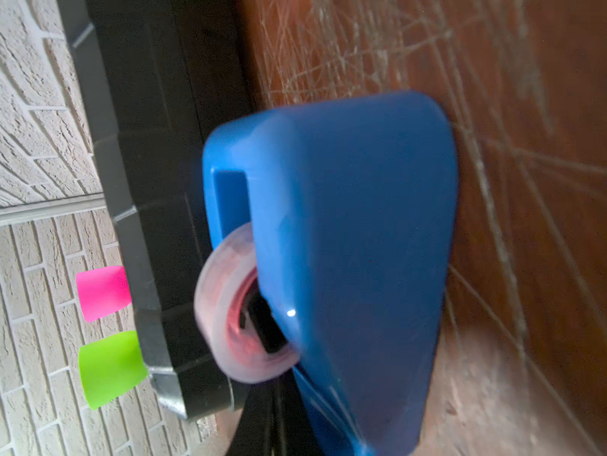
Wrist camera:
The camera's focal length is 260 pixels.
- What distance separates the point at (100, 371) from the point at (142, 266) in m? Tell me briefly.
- Straight line: 0.339 m.
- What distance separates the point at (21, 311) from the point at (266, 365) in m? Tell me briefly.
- Straight line: 0.914 m.
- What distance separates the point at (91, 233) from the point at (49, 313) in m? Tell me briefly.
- Straight line: 0.225 m.
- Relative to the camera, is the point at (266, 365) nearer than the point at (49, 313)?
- Yes.
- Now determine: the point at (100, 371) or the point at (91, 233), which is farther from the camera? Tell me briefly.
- That's the point at (91, 233).
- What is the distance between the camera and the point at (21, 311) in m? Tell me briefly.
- I'd say 0.593 m.
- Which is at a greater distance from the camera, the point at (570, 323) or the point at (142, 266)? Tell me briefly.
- The point at (142, 266), by depth.
